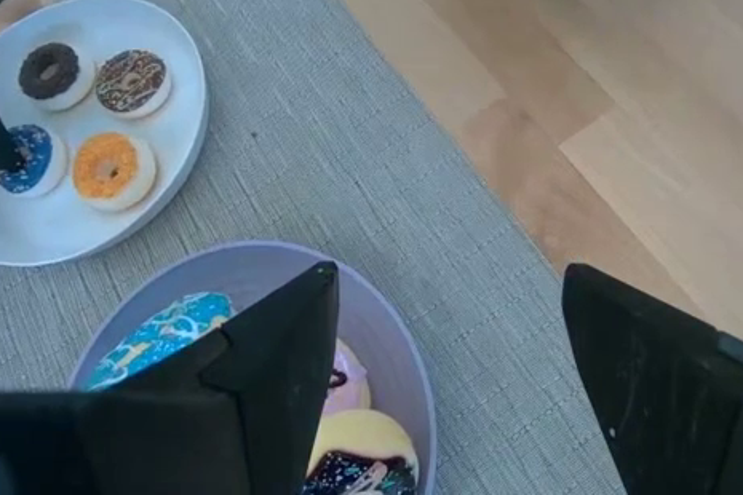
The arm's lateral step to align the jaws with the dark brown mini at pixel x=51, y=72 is 26.1 cm left.
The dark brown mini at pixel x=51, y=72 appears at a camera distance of 35.7 cm.
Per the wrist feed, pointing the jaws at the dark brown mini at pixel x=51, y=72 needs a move up.
